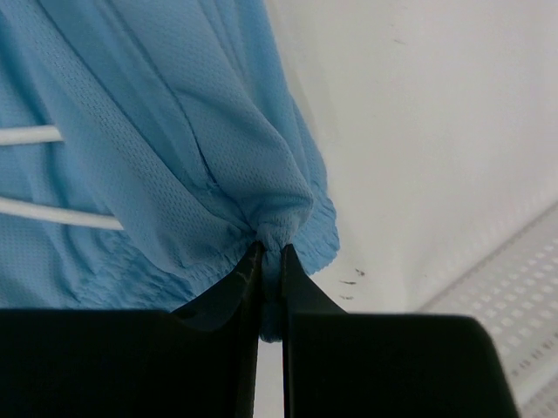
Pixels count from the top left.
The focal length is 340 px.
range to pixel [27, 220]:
0.158 meters
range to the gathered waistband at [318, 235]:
0.185 meters
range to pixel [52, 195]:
0.156 meters
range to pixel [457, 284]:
0.309 meters
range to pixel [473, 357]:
0.031 meters
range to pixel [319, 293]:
0.091 meters
